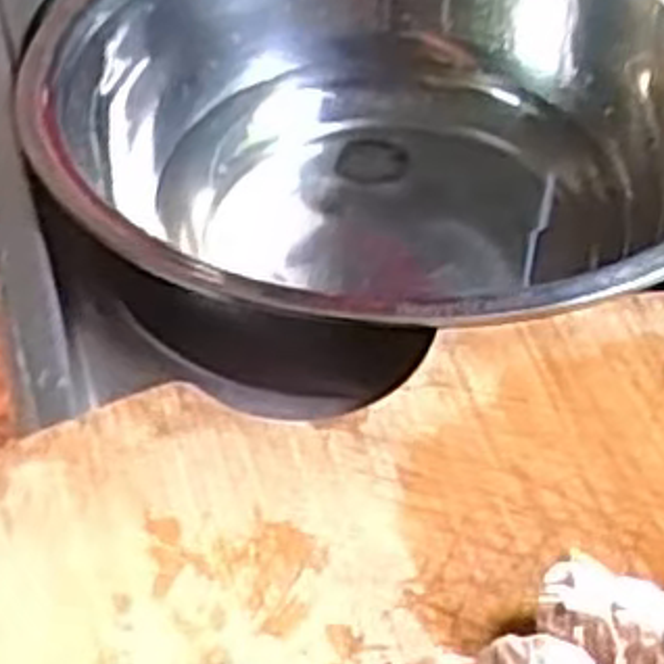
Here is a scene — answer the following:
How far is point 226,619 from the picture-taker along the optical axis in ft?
1.34

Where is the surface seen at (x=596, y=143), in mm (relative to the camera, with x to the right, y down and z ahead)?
(132, -95, 667)

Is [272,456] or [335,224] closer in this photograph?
[272,456]

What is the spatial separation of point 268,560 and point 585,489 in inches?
4.14

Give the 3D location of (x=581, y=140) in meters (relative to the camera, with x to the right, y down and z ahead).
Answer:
(0.127, -0.097, 0.679)

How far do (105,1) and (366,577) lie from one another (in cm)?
35.5

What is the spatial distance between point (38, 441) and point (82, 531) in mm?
37

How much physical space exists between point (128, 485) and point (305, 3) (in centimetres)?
36.2

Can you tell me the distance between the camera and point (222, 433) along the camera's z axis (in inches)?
17.76

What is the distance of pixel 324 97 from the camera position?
72.8cm

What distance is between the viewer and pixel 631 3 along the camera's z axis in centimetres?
66.4

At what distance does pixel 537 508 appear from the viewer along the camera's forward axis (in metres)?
0.43

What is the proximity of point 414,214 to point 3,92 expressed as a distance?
215 millimetres

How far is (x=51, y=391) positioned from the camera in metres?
0.49

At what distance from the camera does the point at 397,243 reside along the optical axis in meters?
0.68

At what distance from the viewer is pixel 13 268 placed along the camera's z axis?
0.53 meters

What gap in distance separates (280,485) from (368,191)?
0.28 m

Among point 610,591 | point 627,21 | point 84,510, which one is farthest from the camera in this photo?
point 627,21

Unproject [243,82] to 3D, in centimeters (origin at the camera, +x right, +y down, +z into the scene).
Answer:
(-4.8, -13.6, 71.8)

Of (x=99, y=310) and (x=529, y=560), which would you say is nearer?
(x=529, y=560)

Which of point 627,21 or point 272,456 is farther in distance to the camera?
point 627,21

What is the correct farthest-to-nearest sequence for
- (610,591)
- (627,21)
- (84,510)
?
(627,21)
(84,510)
(610,591)

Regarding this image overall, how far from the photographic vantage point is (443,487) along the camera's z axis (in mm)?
437
